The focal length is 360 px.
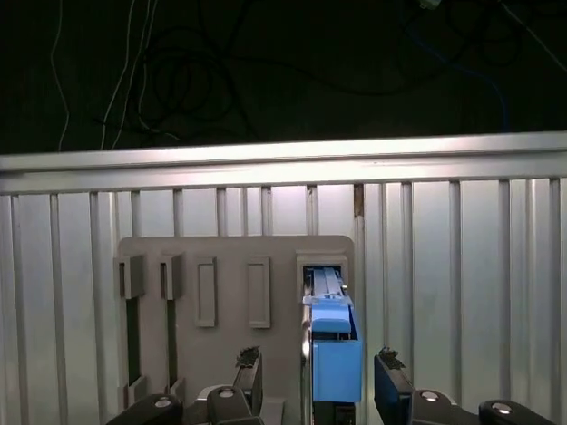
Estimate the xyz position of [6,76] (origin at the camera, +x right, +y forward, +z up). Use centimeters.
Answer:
(-97.9, 125.7, 48.1)

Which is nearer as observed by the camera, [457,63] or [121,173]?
[121,173]

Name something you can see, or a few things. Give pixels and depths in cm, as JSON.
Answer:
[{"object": "ribbed metal table", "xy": [463, 267], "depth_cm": 30.1}, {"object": "grey holder", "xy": [231, 258], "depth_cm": 30.6}, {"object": "disk", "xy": [336, 343], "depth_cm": 15.2}]

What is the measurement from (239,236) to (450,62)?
106.4 cm

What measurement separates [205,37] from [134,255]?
41.25 inches

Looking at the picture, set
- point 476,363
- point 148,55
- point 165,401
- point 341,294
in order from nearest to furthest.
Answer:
point 165,401
point 341,294
point 476,363
point 148,55

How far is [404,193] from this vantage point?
30.4 centimetres

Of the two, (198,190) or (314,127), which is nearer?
(198,190)

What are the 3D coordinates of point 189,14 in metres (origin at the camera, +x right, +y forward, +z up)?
(-0.307, 1.162, 0.642)

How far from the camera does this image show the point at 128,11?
1199mm

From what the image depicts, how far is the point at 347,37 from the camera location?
111.0 centimetres

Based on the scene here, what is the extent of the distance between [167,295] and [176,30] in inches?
44.62

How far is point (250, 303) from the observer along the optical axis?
0.300 metres

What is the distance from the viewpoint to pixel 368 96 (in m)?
1.115

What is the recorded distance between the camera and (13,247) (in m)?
0.330

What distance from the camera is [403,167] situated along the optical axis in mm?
303

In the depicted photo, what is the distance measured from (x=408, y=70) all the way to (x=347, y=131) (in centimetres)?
26.1

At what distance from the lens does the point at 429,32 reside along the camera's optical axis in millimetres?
1090
